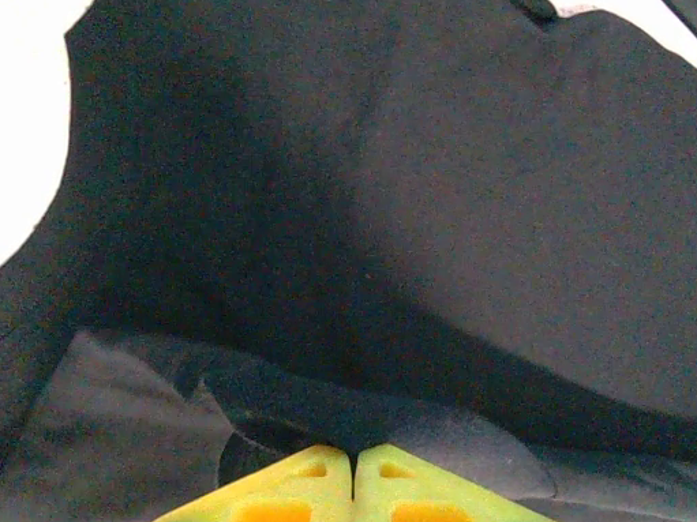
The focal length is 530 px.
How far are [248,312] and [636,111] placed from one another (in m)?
0.344

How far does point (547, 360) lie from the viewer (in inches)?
14.05

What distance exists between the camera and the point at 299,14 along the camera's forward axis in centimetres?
29.4

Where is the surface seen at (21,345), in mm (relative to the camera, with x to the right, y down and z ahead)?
(-137, 35, 219)

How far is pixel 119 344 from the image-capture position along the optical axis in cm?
22.7

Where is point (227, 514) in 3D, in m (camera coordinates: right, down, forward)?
(-0.015, 0.032, 0.066)

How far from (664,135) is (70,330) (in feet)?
1.456

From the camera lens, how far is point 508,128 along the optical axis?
365mm

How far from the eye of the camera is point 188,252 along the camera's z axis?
0.258 metres

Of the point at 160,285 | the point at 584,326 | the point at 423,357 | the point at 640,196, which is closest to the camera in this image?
the point at 160,285

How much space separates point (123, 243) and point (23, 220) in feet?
0.134

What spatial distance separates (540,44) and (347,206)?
0.202 m

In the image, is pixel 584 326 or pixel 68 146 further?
pixel 584 326

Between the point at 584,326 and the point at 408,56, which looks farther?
the point at 584,326

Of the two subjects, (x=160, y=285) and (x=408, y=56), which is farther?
(x=408, y=56)

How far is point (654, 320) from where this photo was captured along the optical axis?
39.3 cm

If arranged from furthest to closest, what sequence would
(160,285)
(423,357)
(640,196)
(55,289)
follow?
(640,196), (423,357), (160,285), (55,289)

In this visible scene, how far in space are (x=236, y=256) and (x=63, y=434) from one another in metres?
0.110

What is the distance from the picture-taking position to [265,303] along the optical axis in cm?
27.7

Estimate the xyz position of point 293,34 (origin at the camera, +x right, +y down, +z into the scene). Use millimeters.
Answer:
(-30, -123, 292)

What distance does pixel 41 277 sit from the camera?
0.745 ft

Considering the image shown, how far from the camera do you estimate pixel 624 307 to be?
0.384 metres

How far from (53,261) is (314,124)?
14.8cm
